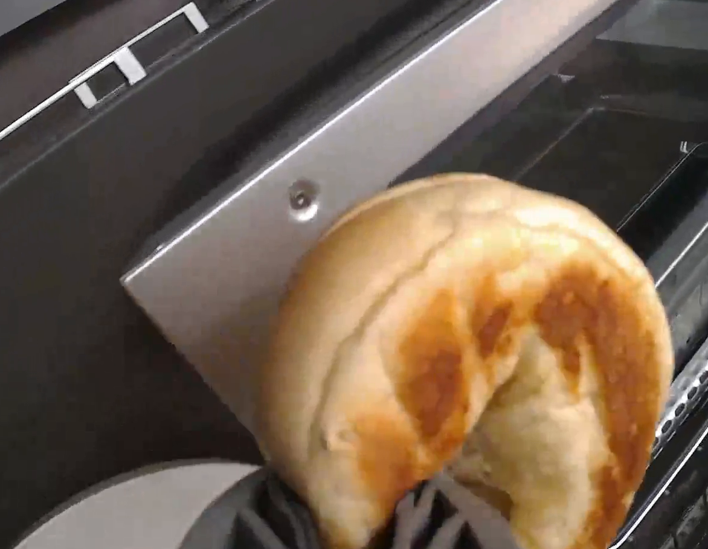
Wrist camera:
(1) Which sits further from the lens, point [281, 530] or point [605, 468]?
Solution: point [605, 468]
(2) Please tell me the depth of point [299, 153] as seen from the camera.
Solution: 6.2 inches
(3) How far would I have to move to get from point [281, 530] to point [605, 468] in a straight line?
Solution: 2.7 inches
